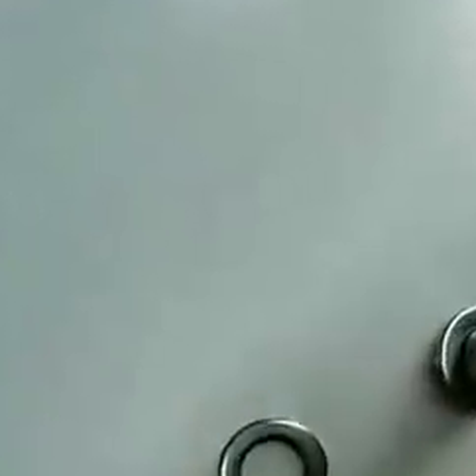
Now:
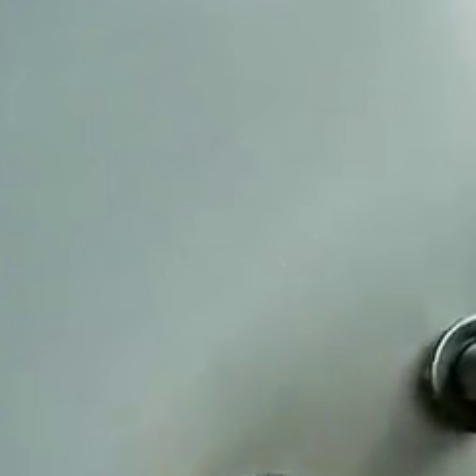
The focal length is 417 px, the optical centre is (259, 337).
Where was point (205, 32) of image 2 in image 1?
[220, 54]
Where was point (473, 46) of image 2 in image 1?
[466, 65]
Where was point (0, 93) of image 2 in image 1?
[25, 105]
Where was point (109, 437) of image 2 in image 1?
[129, 425]
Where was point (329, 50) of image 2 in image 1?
[334, 71]
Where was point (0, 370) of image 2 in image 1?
[23, 362]
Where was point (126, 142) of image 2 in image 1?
[149, 152]
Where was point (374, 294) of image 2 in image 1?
[381, 289]
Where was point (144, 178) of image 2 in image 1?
[166, 184]
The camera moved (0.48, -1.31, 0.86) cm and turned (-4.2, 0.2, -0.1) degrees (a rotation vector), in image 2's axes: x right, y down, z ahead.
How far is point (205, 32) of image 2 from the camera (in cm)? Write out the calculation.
In image 1: (220, 54)
Lens distortion: too large to triangulate
Estimated depth ≈ 15.1 cm
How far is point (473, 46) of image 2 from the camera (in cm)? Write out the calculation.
In image 1: (466, 65)
Lens distortion: too large to triangulate
Estimated depth ≈ 15.1 cm
